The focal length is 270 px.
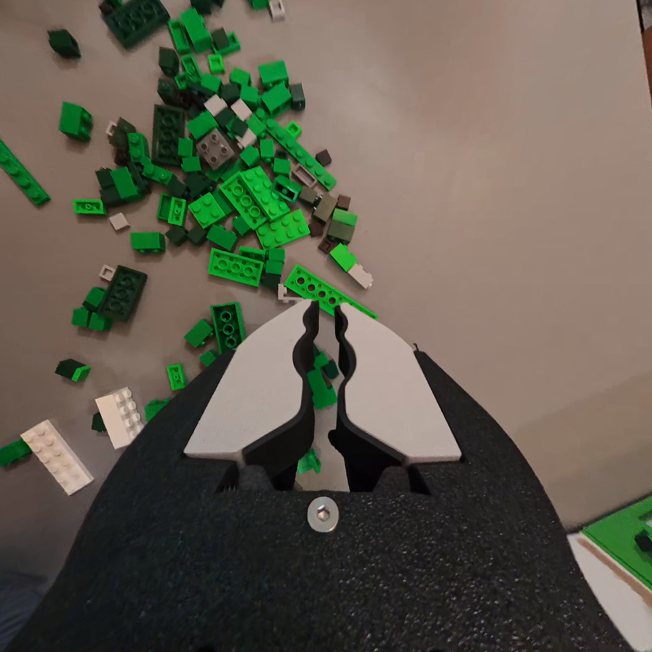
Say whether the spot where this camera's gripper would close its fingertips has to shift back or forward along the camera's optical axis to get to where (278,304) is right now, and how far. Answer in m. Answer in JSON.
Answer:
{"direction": "forward", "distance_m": 0.039}

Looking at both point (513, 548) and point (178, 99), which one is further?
point (178, 99)

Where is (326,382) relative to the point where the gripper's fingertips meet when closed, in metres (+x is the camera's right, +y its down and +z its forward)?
(0.000, 0.048, 0.044)

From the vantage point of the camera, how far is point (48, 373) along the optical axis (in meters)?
0.17

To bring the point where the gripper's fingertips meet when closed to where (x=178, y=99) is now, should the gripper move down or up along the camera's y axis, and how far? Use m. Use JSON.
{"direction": "up", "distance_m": 0.124}

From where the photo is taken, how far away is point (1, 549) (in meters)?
0.18

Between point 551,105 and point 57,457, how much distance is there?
0.40m

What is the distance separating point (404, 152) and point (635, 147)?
17.1 cm

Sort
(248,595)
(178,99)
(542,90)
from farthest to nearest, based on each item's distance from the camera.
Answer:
(542,90), (178,99), (248,595)

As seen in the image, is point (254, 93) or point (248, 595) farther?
point (254, 93)

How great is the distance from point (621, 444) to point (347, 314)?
0.27 metres

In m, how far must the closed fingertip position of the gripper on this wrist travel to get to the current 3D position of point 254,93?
0.14

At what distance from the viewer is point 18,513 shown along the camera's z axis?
17.5 cm

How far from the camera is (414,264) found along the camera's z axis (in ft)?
0.62

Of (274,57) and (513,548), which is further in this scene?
(274,57)

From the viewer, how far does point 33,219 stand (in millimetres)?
163

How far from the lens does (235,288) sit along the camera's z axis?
17.8cm

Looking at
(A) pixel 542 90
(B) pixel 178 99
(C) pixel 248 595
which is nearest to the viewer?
(C) pixel 248 595

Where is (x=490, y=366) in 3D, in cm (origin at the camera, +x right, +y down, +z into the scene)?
(12.1, 3.0, 20.0)

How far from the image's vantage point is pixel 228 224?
6.88 inches

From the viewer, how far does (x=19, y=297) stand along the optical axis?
0.17m

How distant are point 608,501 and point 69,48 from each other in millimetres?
477

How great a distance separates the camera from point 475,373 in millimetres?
200

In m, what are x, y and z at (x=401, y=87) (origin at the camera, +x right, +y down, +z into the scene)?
(0.049, -0.155, 0.178)

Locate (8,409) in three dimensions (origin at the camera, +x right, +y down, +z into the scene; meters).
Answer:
(-0.197, 0.052, 0.170)

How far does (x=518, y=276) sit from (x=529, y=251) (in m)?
0.02

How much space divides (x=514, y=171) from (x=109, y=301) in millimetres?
278
